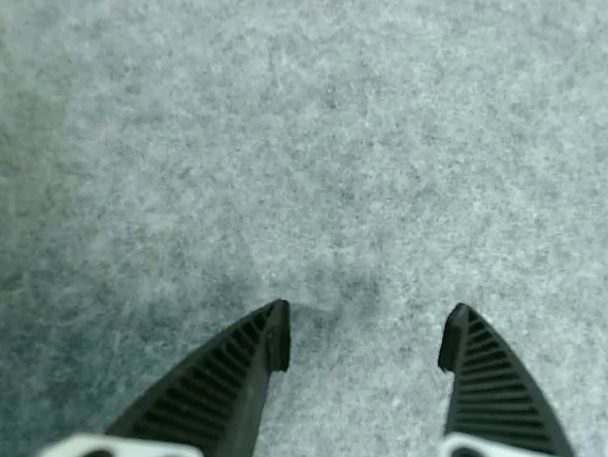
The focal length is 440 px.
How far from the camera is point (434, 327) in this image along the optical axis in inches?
5.70

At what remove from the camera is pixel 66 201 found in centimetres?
13.5

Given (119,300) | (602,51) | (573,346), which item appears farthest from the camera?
(602,51)

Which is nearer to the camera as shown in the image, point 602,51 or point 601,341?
point 601,341

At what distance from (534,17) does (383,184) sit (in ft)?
0.363

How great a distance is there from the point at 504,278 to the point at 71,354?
0.460 ft

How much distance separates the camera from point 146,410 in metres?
0.083

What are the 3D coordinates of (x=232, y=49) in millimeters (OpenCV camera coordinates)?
(-25, -64, 158)

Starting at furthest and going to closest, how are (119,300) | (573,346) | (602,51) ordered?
(602,51) > (573,346) > (119,300)

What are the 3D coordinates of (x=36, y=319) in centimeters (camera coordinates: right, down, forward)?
(-7.5, 2.6, 12.6)

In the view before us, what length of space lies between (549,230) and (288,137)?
102mm

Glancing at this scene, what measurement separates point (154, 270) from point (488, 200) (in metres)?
0.118

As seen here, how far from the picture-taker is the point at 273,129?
0.153 m

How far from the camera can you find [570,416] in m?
0.146

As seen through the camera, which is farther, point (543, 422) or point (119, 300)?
point (119, 300)

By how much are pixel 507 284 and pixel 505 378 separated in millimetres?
74

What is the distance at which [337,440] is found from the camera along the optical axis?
13.1 cm

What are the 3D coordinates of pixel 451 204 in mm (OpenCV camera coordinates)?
(53, -9, 156)

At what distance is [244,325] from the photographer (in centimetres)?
11.0

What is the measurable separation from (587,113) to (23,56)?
0.694 ft

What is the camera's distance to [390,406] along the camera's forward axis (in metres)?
0.136

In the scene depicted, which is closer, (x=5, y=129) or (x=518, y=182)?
(x=5, y=129)

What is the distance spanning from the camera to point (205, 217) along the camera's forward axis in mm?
141
